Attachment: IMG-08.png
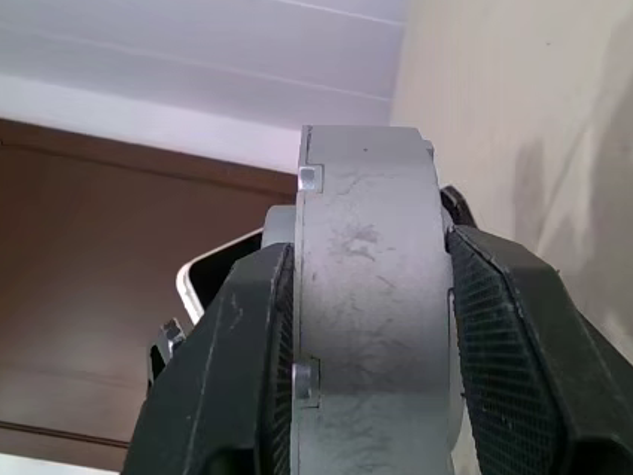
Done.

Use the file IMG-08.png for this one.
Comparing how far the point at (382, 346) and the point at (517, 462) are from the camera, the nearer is the point at (517, 462).
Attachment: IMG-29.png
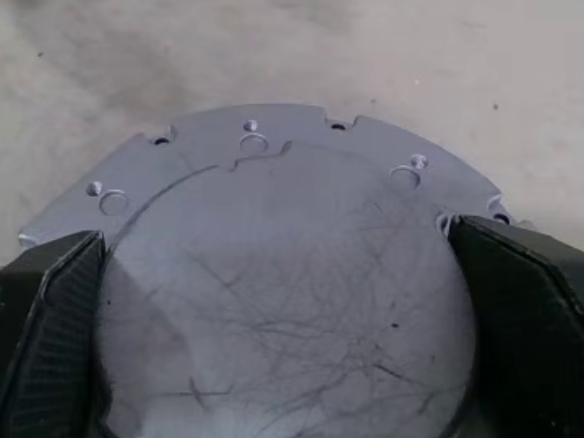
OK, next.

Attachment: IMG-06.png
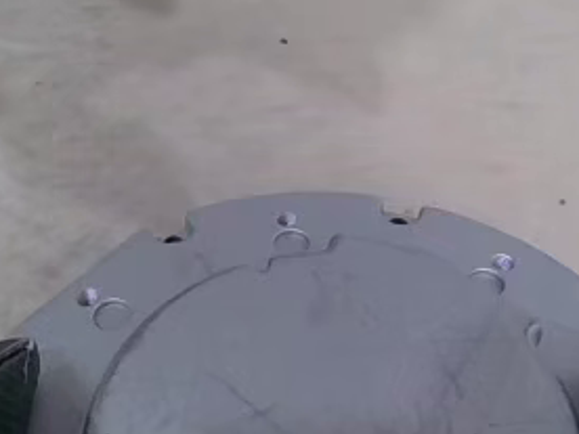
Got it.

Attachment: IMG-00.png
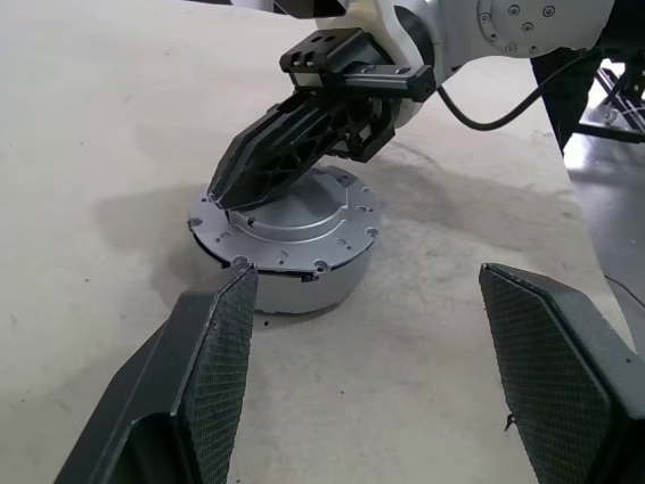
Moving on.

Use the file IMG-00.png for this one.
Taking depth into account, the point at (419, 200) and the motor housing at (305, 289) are 0.14 meters apart.
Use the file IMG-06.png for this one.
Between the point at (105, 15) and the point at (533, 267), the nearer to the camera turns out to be the point at (533, 267).
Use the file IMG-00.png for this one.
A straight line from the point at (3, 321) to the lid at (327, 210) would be 0.16 meters long.
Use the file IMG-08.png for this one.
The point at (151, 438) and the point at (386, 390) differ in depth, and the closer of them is the point at (151, 438).
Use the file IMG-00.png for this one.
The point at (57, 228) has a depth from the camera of 0.26 meters.
